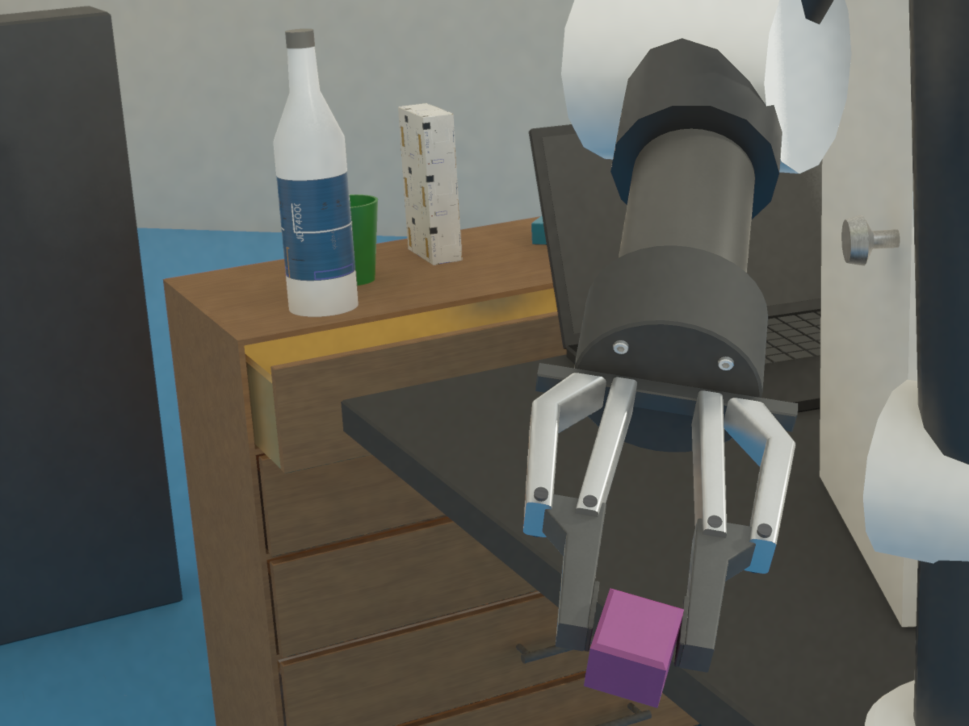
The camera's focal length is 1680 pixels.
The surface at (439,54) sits 4.53 m from the camera.
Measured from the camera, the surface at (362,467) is 1.83 m away.
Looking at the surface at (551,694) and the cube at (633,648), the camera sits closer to the cube at (633,648).
